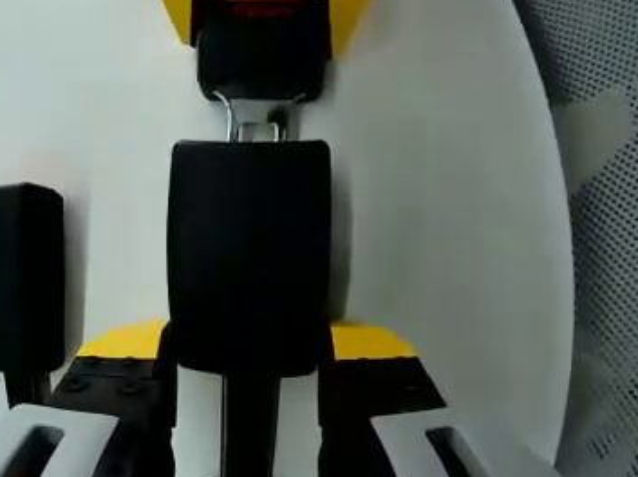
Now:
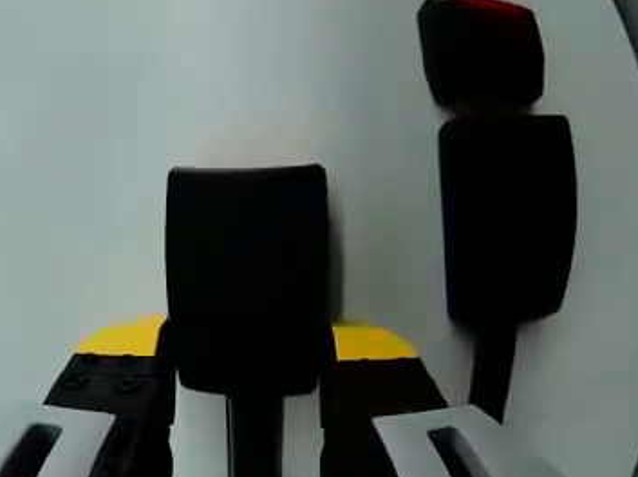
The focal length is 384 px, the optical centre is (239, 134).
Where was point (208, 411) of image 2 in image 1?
out of view
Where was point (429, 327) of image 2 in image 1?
hidden
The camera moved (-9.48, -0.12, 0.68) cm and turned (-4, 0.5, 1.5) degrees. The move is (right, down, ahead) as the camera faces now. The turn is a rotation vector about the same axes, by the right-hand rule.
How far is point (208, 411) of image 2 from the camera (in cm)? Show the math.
Match in image 1: out of view, so can't triangulate
Estimated depth ≈ 11.8 cm
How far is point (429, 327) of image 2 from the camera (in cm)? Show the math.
Match in image 1: hidden, so can't triangulate
Estimated depth ≈ 11.8 cm
